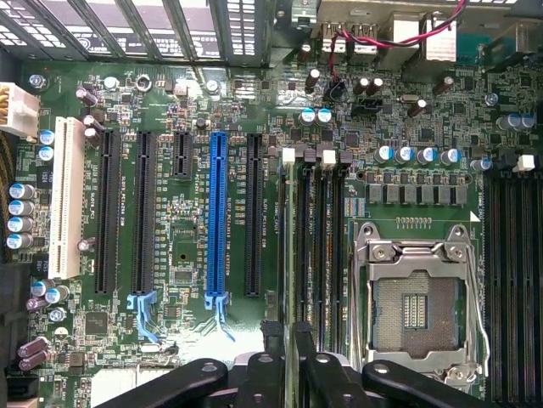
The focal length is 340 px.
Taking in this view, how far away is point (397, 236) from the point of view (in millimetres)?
200

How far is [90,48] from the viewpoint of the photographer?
184 mm

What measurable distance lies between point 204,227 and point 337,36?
0.433 feet

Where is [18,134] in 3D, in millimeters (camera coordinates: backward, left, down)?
(-183, 140, -40)

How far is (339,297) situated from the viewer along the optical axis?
0.20m

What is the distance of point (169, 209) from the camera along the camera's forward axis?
0.19m

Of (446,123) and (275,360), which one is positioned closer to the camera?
(275,360)

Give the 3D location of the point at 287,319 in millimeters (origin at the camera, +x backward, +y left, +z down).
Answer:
(-187, -9, 62)

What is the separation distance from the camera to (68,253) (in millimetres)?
178

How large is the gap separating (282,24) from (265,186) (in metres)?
0.09

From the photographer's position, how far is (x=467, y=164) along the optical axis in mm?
205

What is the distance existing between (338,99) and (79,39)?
0.15 metres

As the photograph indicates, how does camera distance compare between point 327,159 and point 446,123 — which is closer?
point 327,159

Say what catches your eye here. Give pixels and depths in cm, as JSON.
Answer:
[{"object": "ram", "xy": [289, 247], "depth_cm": 19.5}, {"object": "CPU socket", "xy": [416, 305], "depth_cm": 19.7}]

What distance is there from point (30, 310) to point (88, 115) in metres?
0.11

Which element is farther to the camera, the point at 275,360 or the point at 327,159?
the point at 327,159

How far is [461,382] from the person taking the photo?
0.635 feet

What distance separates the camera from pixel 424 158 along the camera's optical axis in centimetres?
19.6
